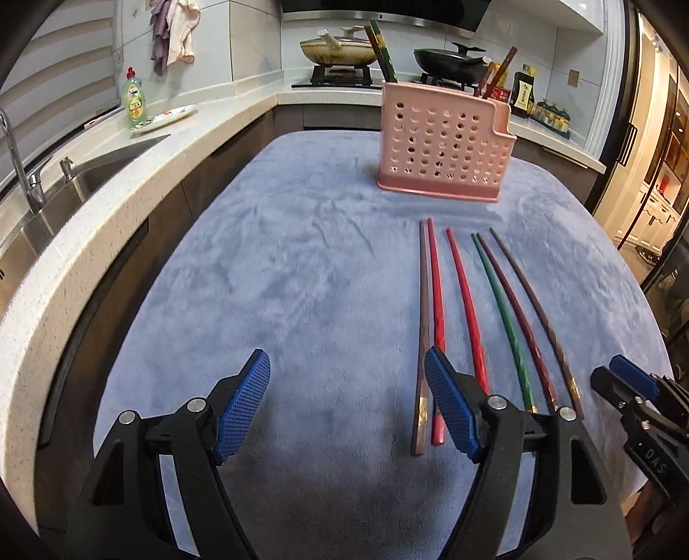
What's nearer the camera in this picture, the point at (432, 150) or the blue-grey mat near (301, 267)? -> The blue-grey mat near (301, 267).
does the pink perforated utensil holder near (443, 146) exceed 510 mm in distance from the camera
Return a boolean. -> False
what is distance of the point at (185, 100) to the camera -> 603 mm.
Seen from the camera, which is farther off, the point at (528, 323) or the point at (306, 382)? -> The point at (528, 323).
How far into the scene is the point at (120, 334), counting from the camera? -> 224 mm.
